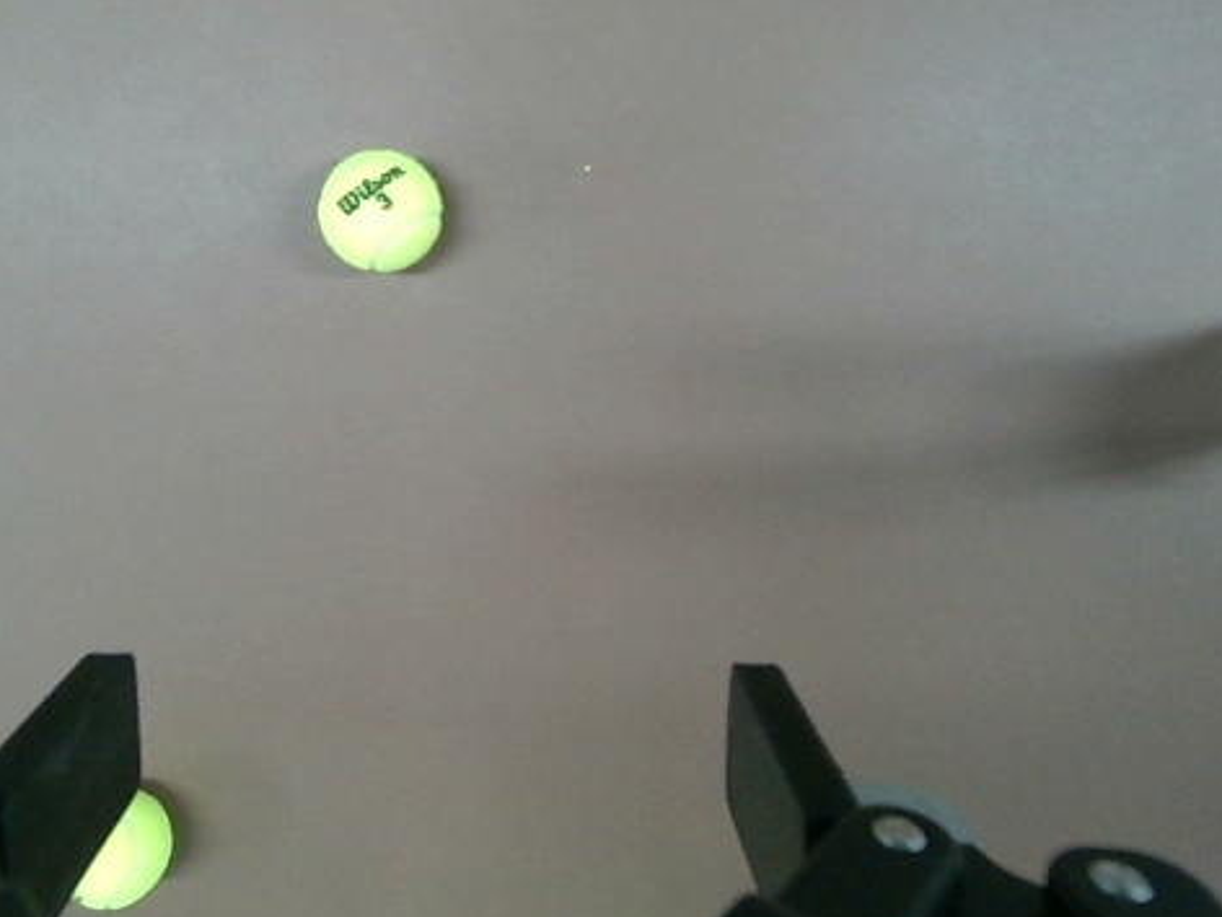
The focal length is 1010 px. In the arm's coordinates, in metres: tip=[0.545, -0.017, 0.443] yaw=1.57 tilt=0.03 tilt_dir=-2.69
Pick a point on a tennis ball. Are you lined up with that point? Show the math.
Tennis ball: at (381, 200)
Where the gripper would land: (492, 399)
Offset right in the picture: about -0.056 m
Offset up in the picture: about 0.116 m
Picture right, in the arm's axes = (cos(yaw), sin(yaw)) = (cos(1.57), sin(1.57)) = (0.001, 1.000)
Picture up, in the arm's axes = (-sin(yaw), cos(yaw)) = (-1.000, 0.001)
Move = offset right * picture right + offset up * picture up = -0.056 * (0.001, 1.000) + 0.116 * (-1.000, 0.001) = (-0.116, -0.056) m
Target = tip + move = (0.545, -0.017) + (-0.116, -0.056) = (0.429, -0.073) m
Distance to move = sqrt((-0.116)^2 + (-0.056)^2) = 0.129 m
Lined up (within 0.02 m)? 0.129 >= 0.02, so no
